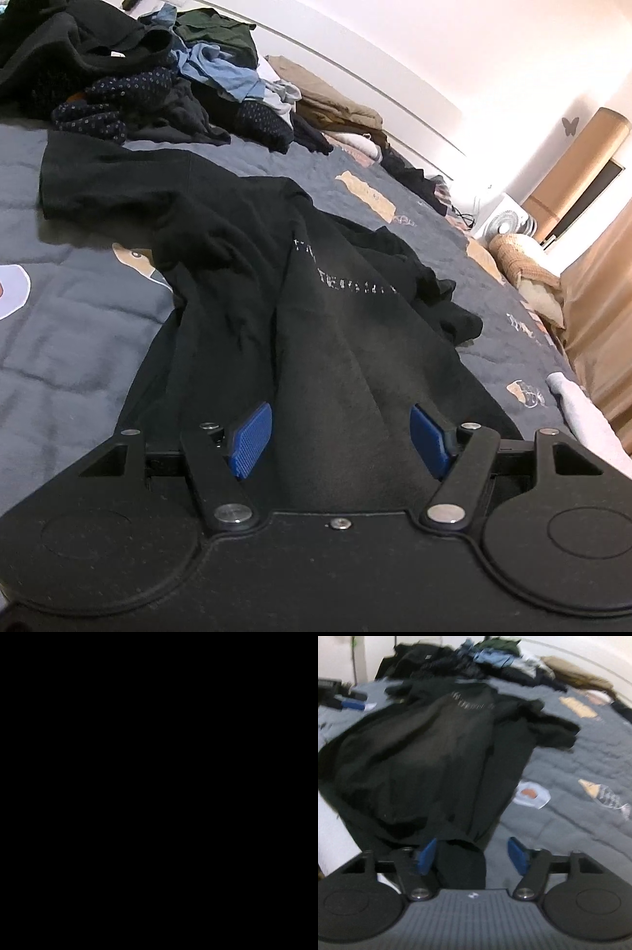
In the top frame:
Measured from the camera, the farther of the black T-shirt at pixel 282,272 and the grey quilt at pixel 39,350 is the black T-shirt.
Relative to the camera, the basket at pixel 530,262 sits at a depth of five feet.
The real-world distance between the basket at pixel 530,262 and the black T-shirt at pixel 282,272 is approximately six feet.
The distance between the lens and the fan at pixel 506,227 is six feet.
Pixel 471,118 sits six feet from the camera.
